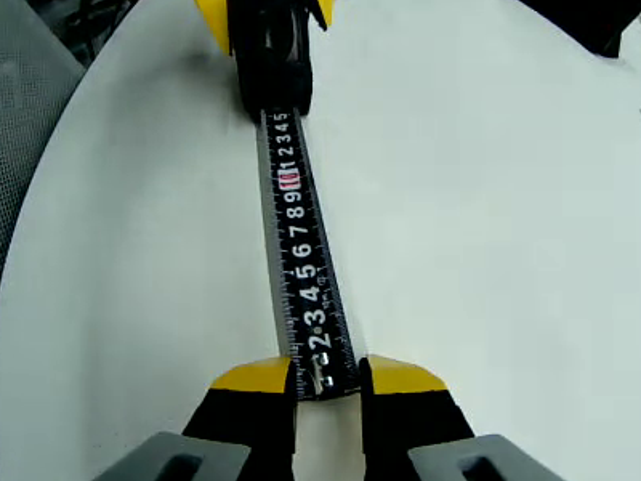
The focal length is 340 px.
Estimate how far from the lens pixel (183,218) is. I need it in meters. Around 0.17 meters
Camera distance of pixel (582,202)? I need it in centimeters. Around 17 centimeters
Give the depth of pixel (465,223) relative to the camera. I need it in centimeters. Around 16 centimeters
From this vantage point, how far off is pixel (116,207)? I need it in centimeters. Around 17 centimeters
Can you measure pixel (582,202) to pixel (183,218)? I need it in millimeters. Around 240 millimeters
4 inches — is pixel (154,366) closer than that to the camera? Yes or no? No
